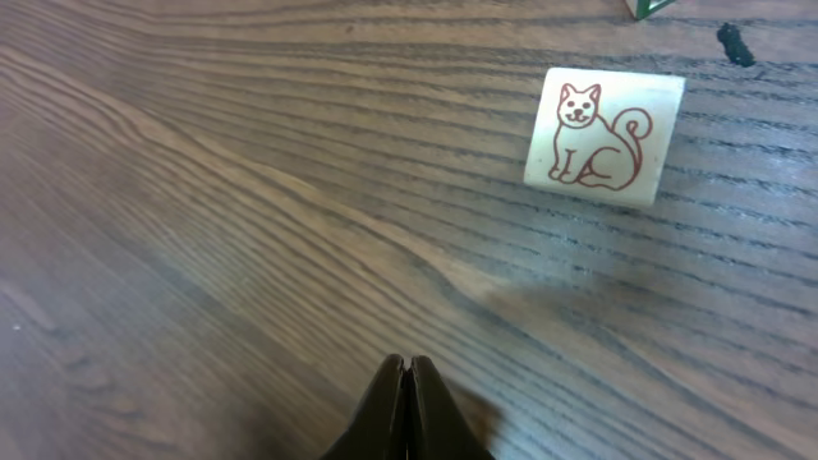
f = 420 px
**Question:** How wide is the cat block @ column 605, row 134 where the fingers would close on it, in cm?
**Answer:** 3.0 centimetres

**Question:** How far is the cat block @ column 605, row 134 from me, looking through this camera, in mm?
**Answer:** 96 millimetres

